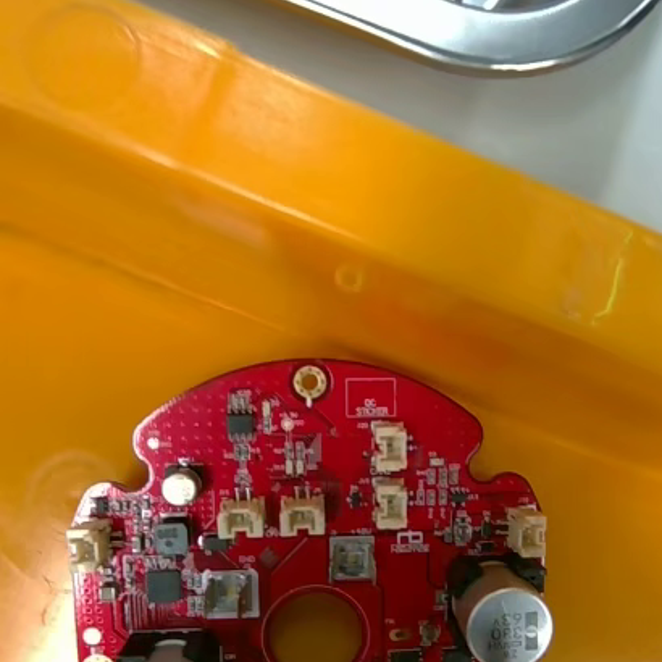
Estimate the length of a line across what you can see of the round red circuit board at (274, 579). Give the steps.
Physical span: about 8.5 cm
Endpoints: (70, 561), (546, 605)
Apparent span = sqrt((546 - 70)^2 + (605 - 561)^2) = 478 px
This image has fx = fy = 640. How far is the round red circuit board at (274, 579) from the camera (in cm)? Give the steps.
Distance = focal length * physical span / apparent span = 640 * 8.5 / 478 = 11.4 cm
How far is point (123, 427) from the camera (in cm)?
13.1
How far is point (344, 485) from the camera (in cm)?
12.1
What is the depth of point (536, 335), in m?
0.082
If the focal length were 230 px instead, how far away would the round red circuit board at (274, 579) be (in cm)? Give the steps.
Distance = focal length * physical span / apparent span = 230 * 8.5 / 478 = 4.1 cm
